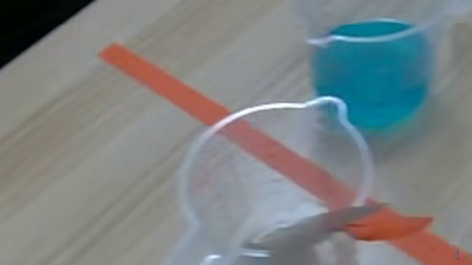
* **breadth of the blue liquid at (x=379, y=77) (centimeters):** 7
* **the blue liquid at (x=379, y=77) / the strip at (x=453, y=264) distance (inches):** 5
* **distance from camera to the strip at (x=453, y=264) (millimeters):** 360
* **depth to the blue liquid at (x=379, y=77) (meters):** 0.39
